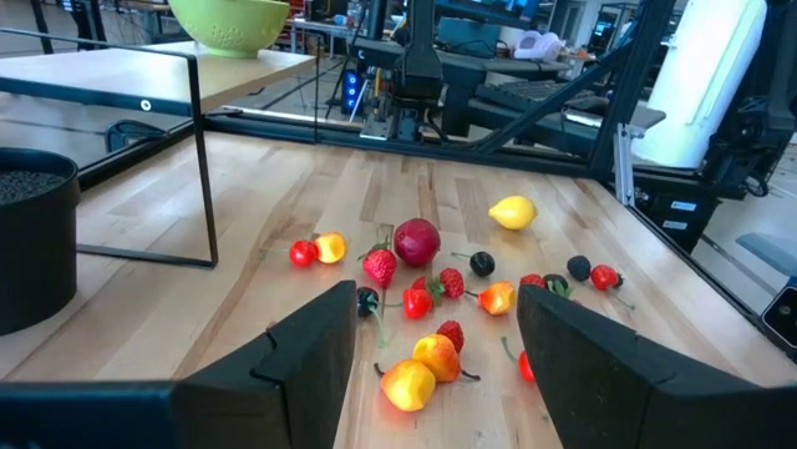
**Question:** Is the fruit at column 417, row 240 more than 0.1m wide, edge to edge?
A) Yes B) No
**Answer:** B

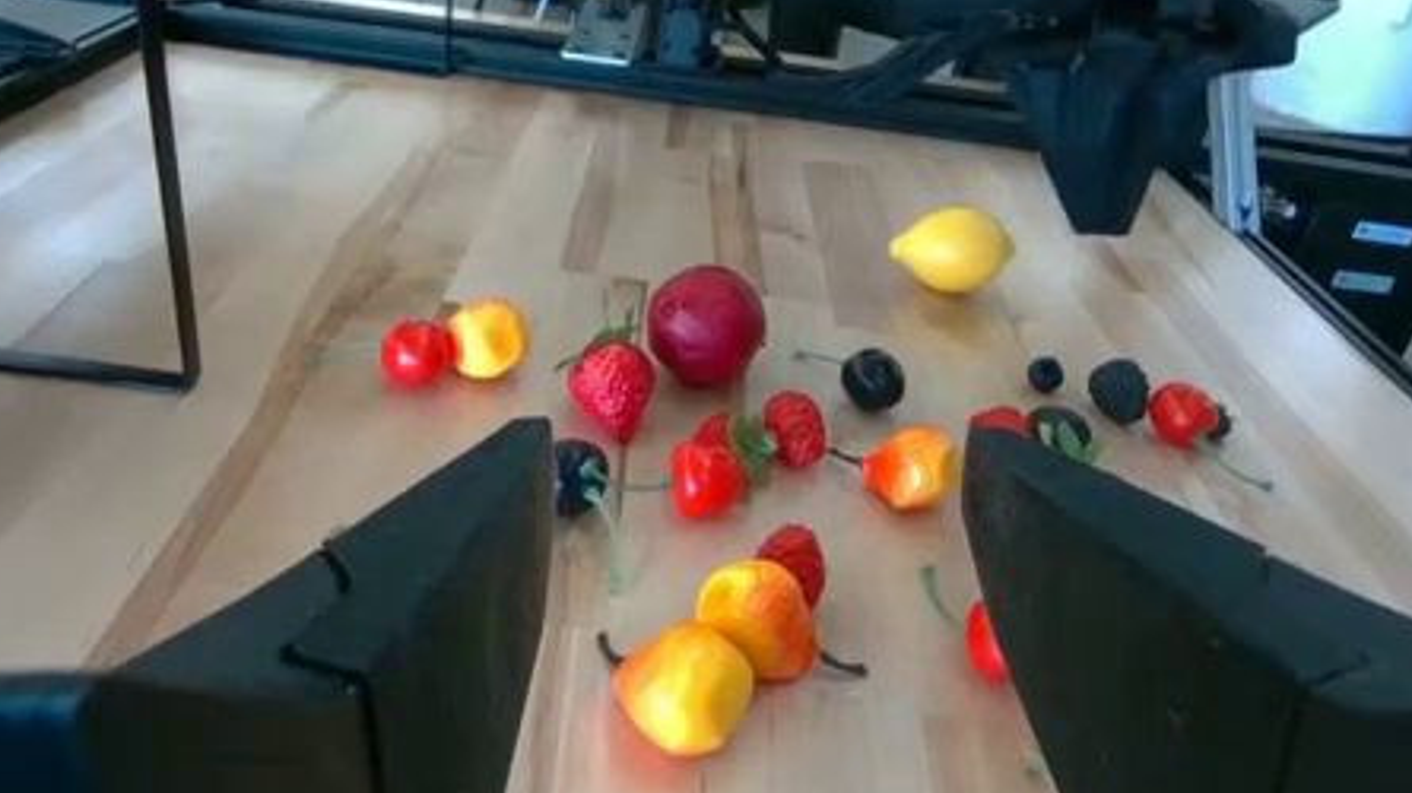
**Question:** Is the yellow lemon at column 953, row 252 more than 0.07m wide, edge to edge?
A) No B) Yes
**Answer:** A

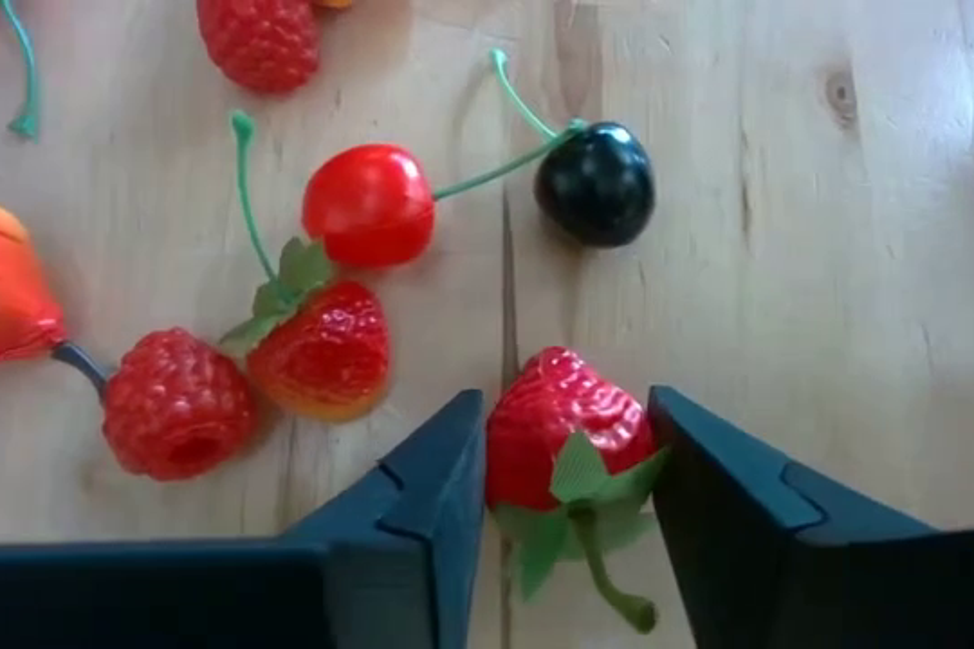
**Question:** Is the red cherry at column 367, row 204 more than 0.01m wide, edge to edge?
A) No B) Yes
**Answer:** B

